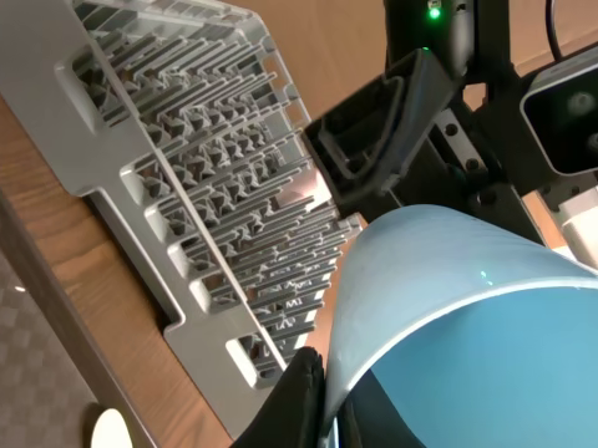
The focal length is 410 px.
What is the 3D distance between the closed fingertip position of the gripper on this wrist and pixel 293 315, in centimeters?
39.9

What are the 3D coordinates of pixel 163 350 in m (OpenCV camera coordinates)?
(-0.134, 0.126, 0.412)

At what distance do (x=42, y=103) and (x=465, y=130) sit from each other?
1.115ft

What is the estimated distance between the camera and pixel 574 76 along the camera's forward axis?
14.3cm

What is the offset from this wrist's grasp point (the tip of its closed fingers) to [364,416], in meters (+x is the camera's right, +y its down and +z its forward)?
(0.005, -0.004, -0.033)

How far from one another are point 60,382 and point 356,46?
2.468 feet

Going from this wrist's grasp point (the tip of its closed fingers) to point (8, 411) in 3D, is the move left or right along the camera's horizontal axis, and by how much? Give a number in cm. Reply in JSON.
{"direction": "left", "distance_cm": 19.7}

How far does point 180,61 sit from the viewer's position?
582 mm

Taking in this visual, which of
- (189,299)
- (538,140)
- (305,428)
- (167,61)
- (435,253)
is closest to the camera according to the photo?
(305,428)

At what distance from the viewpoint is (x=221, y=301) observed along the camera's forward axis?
0.397 metres

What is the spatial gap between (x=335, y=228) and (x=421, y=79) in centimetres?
52.7

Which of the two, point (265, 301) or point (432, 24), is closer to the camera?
point (432, 24)

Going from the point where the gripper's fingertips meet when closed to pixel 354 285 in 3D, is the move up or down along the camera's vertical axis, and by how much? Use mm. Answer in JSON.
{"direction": "up", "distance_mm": 17}

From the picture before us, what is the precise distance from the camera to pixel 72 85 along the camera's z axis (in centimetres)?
34.3

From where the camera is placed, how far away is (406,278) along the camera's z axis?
87 mm

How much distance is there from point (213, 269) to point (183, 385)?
13.4 centimetres

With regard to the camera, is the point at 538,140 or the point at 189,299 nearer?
the point at 538,140

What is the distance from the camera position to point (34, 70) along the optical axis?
0.340 metres

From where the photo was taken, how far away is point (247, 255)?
0.577 meters

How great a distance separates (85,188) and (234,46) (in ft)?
1.453

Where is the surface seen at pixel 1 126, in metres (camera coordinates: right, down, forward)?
(-0.244, -0.080, 0.346)

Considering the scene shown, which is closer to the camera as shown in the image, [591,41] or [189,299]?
[189,299]

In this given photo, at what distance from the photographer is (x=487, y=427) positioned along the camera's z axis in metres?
0.120

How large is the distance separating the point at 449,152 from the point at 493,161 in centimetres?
2.1

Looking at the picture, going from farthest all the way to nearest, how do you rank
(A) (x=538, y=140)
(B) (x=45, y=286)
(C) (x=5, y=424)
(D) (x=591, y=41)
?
1. (D) (x=591, y=41)
2. (B) (x=45, y=286)
3. (C) (x=5, y=424)
4. (A) (x=538, y=140)

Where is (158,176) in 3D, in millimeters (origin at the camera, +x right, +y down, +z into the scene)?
(-121, -42, 359)

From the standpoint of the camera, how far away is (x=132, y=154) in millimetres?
349
